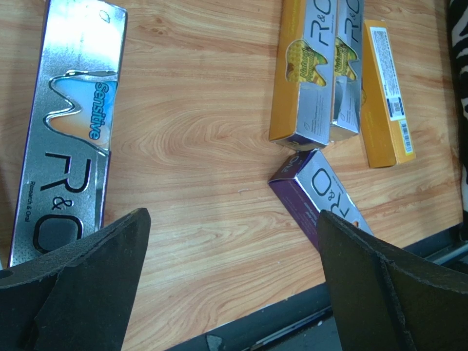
(1) Does the orange carton at pixel (383,87) lie to the left of the gripper?
A. No B. Yes
Solution: A.
(2) For the silver-purple carton at pixel (321,194) to end up horizontally centred in the image, which way sideways does it need to move?
A. right B. left
Solution: B.
(3) Which way does the orange carton at pixel (383,87) have to go in the picture to reach the silver-purple carton at pixel (321,194)? Up or down?
A. down B. up
Solution: A.
(4) Does pushing the gripper 20 inches ahead make its fingertips overshoot the orange carton at pixel (383,87)?
A. Yes B. No
Solution: A.
